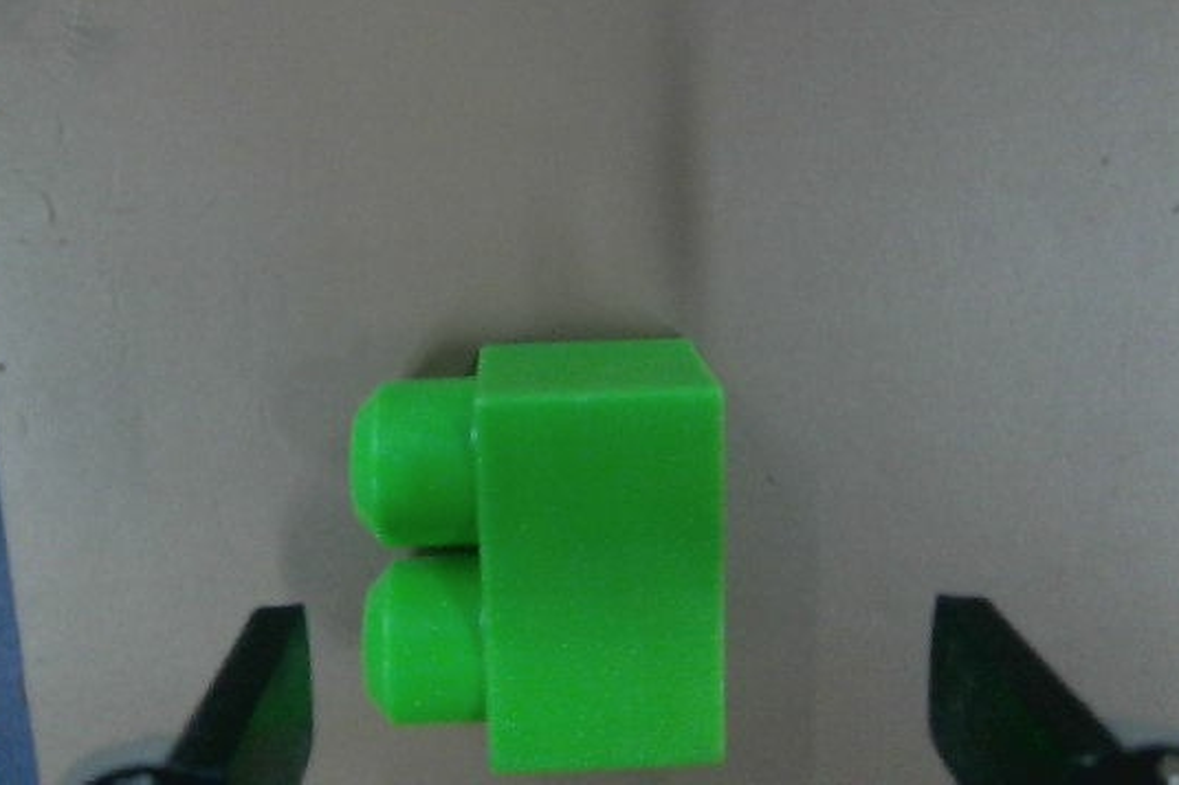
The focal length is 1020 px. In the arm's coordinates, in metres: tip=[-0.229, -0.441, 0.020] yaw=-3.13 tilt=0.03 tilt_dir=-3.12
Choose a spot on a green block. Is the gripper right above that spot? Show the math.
Green block: at (570, 632)
Where the gripper would land: (614, 625)
Offset right in the image ~ -0.007 m
Offset up in the image ~ 0.001 m
Image right, in the arm's axes = (cos(yaw), sin(yaw)) = (cos(-3.13), sin(-3.13)) = (-1.000, -0.012)
Image up, in the arm's axes = (-sin(yaw), cos(yaw)) = (0.012, -1.000)
Move = offset right * image right + offset up * image up = -0.007 * (-1.000, -0.012) + 0.001 * (0.012, -1.000) = (0.007, -0.001) m
Goal = tip + move = (-0.229, -0.441) + (0.007, -0.001) = (-0.222, -0.442) m
Distance to move = sqrt(0.007**2 + (-0.001)**2) = 0.007 m
Lined up (within 0.02 m)? 0.007 < 0.02, so yes
